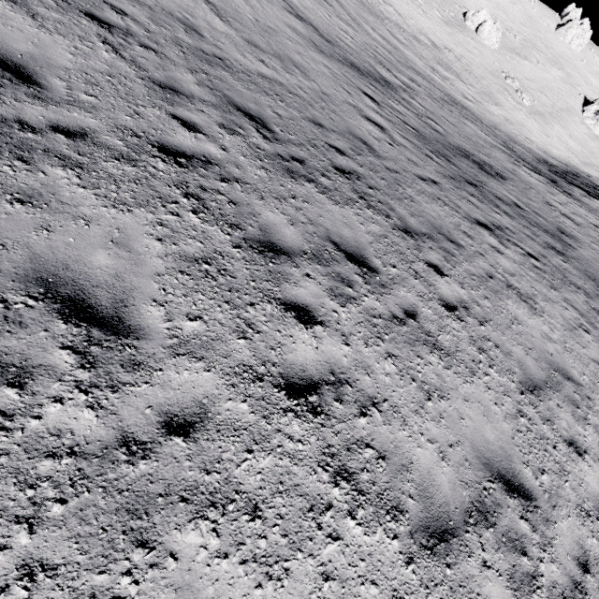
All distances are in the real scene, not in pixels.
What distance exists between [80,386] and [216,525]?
1622 millimetres

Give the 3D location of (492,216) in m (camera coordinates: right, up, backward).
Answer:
(7.28, 3.12, -11.28)

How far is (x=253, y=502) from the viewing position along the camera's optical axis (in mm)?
2668

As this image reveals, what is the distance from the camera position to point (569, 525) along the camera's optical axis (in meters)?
4.44

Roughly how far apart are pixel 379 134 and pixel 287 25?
24.1 feet

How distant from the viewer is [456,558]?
330cm

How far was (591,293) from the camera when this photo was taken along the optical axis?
37.2ft

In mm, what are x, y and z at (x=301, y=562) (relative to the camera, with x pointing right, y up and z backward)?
(20, -2279, -2600)

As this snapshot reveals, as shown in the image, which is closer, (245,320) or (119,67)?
(245,320)

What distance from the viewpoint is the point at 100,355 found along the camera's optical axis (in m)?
2.72

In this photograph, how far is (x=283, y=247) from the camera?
4.71 metres

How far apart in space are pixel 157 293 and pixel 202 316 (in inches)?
21.3

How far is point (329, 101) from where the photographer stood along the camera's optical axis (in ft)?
33.8

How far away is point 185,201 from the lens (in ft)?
14.0

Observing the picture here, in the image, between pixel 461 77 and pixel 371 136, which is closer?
pixel 371 136

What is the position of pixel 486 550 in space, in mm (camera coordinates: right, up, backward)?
(2204, -2966, -3535)

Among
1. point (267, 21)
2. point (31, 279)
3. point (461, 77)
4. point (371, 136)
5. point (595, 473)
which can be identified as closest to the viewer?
point (31, 279)

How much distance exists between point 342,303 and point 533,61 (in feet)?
245

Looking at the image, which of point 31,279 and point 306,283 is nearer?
point 31,279

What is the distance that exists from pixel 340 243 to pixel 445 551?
4.49 meters

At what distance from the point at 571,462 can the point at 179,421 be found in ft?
21.6

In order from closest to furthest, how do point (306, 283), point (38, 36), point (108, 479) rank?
1. point (108, 479)
2. point (306, 283)
3. point (38, 36)

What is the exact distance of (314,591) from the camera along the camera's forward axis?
2533 millimetres
